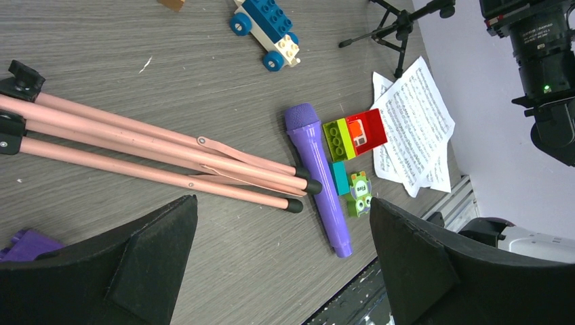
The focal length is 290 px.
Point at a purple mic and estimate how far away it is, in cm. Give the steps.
Position in the image: (302, 121)
Endpoints: (296, 106), (346, 256)
Span in pixels = √((346 − 296)² + (256 − 106)²) = 158 px
True span ≈ 23.2 cm
Depth = focal length × true span ÷ span in pixels = 290 × 23.2 ÷ 158 = 42.6 cm
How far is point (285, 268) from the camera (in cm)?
39.6
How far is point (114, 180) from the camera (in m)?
0.286
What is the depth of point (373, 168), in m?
0.538
